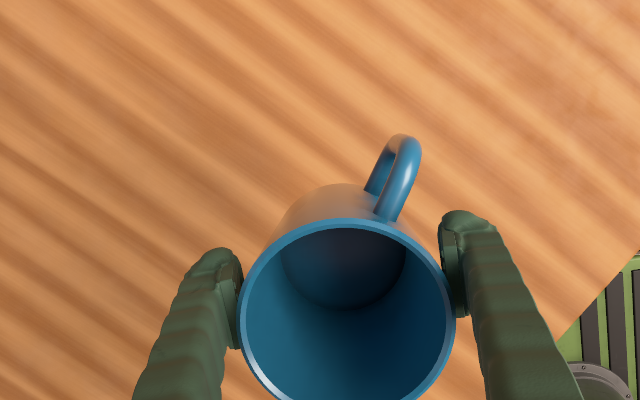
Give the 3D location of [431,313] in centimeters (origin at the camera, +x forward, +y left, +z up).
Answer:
(21.1, -5.1, -5.2)

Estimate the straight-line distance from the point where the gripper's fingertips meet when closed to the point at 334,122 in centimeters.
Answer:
25.8

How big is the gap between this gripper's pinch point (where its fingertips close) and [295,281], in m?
0.07

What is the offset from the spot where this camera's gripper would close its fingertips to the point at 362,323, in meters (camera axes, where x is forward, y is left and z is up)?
(0.041, -0.014, -0.038)

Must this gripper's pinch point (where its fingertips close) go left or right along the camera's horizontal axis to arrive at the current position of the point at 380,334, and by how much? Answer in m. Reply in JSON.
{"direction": "right", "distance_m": 0.022}

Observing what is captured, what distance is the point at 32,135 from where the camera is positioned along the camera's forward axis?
477mm

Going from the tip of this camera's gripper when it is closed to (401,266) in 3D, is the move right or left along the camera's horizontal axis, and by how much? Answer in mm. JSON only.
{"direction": "right", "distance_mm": 40}

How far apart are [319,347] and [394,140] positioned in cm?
11.6

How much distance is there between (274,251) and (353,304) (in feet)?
0.41

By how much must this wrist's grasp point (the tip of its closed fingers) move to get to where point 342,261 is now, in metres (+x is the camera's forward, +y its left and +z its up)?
(0.055, -0.003, -0.003)

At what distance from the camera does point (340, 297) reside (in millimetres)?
291

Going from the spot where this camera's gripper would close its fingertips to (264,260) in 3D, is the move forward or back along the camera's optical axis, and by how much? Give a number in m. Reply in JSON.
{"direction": "back", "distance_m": 0.048}

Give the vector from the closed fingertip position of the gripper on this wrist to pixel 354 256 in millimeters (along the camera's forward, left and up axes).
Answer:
(54, -11, 0)

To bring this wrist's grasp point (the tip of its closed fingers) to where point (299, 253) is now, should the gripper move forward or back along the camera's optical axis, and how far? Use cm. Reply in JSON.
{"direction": "forward", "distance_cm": 5.5}

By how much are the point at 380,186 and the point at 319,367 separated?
0.327ft

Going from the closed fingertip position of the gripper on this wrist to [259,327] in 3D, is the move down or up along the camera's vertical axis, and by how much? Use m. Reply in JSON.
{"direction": "down", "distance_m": 0.023}

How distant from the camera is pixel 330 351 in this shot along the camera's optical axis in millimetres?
244

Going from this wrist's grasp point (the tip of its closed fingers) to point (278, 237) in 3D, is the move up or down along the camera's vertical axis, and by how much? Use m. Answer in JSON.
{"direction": "up", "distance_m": 0.020}

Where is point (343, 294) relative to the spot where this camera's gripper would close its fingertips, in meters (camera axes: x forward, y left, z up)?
(0.059, -0.004, -0.025)

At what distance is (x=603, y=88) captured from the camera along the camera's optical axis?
44.8 cm
